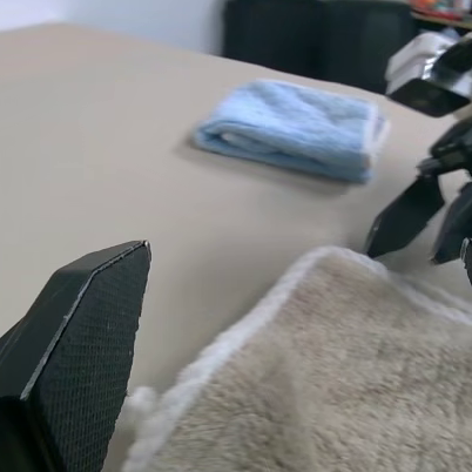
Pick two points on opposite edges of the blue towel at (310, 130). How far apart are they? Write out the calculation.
True size ≈ 14.9 cm
Edges: (216, 110), (380, 145)
Size in the image = √((380 - 216)² + (145 - 110)²) = 168 px
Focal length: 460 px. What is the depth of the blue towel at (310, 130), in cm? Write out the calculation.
Depth = focal length × true size / size in the image = 460 × 14.9 / 168 = 40.8 cm
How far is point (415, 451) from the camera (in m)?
0.17
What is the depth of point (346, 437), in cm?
16.8
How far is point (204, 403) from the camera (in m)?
0.15
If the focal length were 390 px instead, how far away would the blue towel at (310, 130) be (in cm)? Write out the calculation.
Depth = focal length × true size / size in the image = 390 × 14.9 / 168 = 34.6 cm
